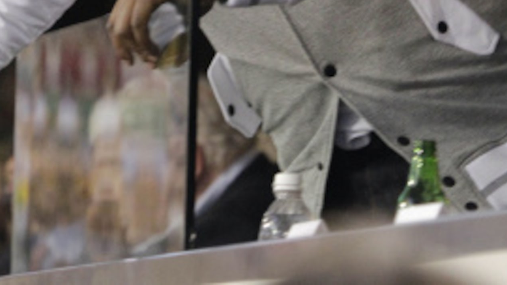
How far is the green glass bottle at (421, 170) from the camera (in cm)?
527.0
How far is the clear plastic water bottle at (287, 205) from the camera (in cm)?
528.9
